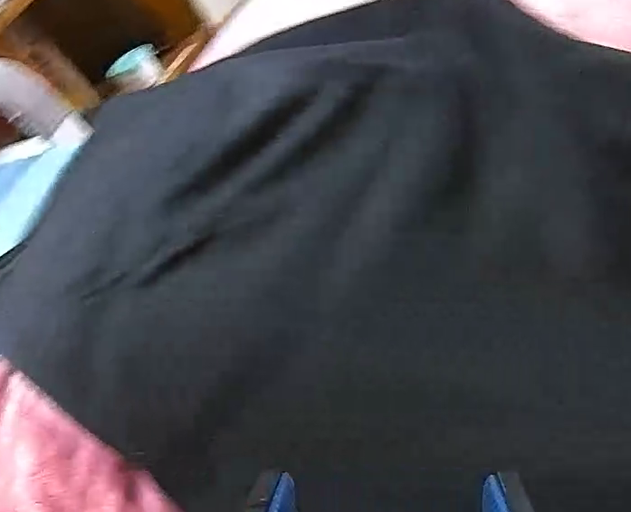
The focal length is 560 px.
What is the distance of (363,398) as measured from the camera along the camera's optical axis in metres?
0.17

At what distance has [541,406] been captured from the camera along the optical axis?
141 mm

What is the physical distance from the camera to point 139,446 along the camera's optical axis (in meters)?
0.20

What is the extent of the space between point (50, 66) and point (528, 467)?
146.4 cm

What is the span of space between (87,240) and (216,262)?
0.10m

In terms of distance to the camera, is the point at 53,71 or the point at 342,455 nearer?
the point at 342,455

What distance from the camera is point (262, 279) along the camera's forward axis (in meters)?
0.21

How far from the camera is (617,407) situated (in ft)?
0.42

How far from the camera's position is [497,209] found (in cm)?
17.9

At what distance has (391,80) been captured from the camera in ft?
0.77

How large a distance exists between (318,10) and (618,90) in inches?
9.41

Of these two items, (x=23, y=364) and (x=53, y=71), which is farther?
(x=53, y=71)

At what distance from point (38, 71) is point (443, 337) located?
137.2 centimetres

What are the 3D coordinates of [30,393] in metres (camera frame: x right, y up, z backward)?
(-0.161, -0.071, -0.278)

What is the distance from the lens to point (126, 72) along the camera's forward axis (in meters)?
1.24

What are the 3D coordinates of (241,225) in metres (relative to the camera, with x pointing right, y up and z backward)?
(-0.031, 0.013, -0.230)

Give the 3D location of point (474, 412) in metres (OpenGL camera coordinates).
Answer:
(0.044, -0.043, -0.148)

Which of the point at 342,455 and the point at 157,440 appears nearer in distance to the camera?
the point at 342,455

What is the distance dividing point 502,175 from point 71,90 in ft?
4.54

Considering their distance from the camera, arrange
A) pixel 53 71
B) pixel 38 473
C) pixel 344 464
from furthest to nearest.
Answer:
pixel 53 71 > pixel 38 473 > pixel 344 464

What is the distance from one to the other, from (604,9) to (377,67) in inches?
4.73

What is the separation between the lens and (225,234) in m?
0.23

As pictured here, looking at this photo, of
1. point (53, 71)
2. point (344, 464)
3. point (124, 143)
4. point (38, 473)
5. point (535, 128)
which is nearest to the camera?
point (344, 464)
